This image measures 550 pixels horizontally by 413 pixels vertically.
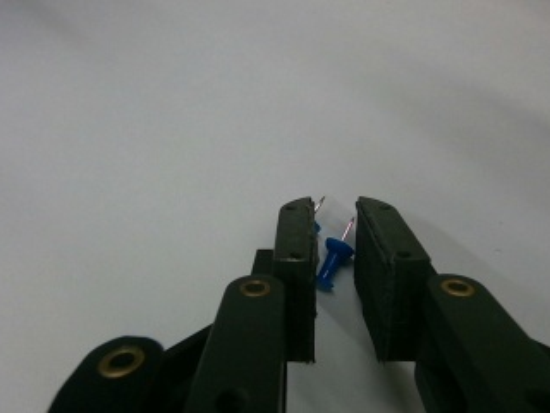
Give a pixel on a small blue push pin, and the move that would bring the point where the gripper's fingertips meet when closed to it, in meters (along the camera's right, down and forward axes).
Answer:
[332,258], offset (-0.003, 0.007, -0.018)

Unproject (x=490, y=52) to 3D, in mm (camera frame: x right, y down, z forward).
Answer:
(86, -62, 142)

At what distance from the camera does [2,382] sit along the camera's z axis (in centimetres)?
10.9

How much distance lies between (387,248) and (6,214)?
0.14 meters

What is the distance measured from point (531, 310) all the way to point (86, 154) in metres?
0.16

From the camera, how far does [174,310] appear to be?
0.365ft

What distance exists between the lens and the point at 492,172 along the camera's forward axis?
0.380ft

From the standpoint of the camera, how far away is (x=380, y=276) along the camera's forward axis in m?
0.07

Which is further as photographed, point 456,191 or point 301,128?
point 301,128

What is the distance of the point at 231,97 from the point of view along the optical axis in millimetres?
152

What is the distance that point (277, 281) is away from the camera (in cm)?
6.7

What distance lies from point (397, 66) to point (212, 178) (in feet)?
0.28

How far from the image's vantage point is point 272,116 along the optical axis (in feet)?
0.47

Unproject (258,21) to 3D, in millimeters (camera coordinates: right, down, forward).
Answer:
(-7, -86, 175)

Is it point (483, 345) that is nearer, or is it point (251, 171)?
point (483, 345)

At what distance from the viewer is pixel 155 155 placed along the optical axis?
5.61 inches

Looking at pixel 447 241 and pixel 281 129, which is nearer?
pixel 447 241

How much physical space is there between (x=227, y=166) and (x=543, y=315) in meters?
0.11
